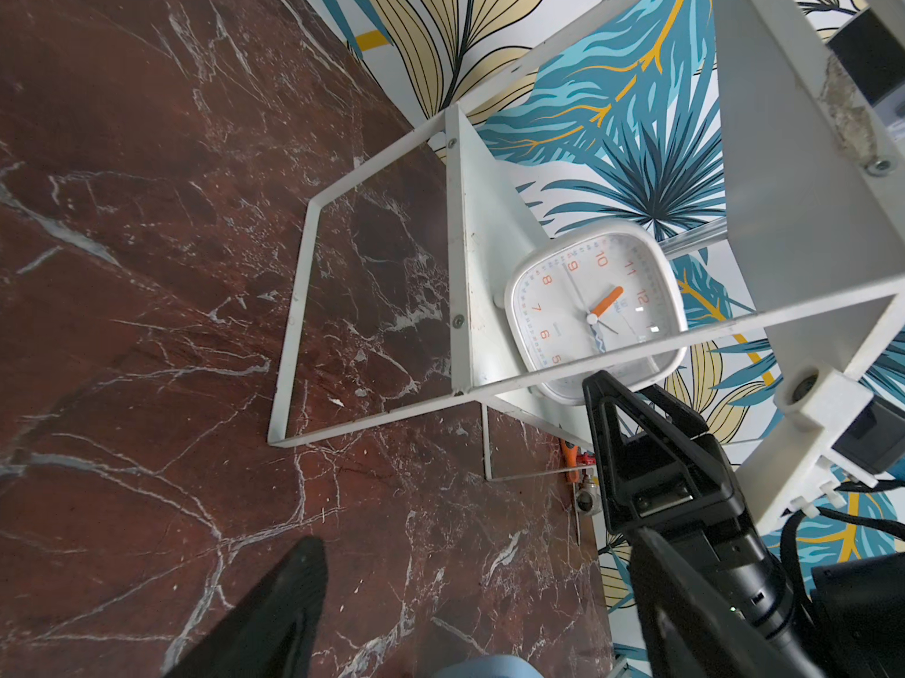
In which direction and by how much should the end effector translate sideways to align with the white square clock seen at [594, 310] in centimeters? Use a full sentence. Measured left/right from the fingertips, the white square clock seen at [594, 310] sits 6.9 cm right.
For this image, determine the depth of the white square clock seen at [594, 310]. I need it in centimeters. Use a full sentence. The white square clock seen at [594, 310] is at a depth of 22.9 cm.
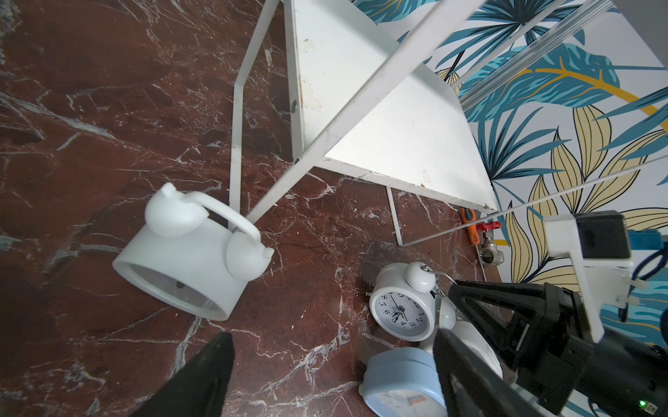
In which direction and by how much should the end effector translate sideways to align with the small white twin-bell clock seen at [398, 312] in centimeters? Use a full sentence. Measured left/right from the fingertips, the small white twin-bell clock seen at [398, 312] sits 8.6 cm right.
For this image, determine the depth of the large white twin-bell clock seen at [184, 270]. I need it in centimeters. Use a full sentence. The large white twin-bell clock seen at [184, 270] is at a depth of 14.4 cm.
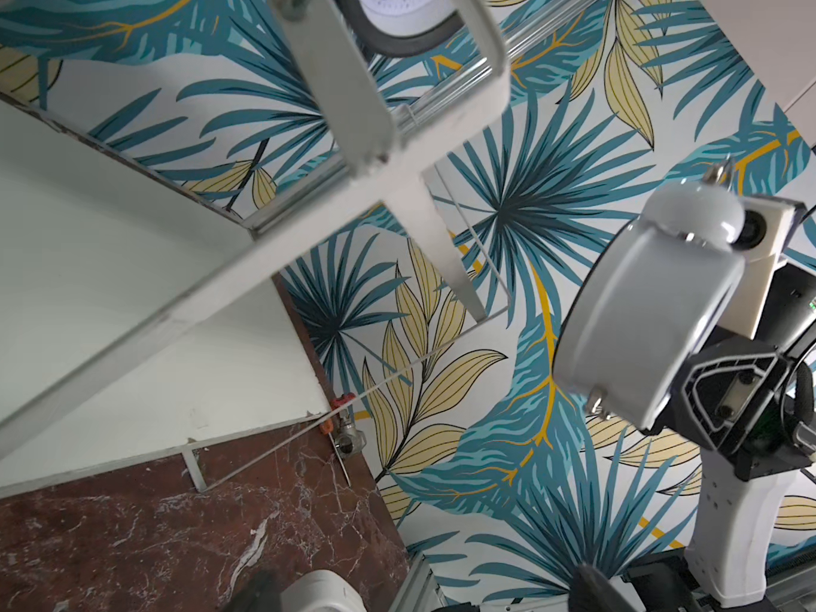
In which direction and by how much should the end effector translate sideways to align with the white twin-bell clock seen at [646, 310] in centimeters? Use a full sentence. Measured left/right from the fingertips, the white twin-bell clock seen at [646, 310] sits 9.2 cm right.
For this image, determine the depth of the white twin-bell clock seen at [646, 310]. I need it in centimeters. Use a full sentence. The white twin-bell clock seen at [646, 310] is at a depth of 16.7 cm.
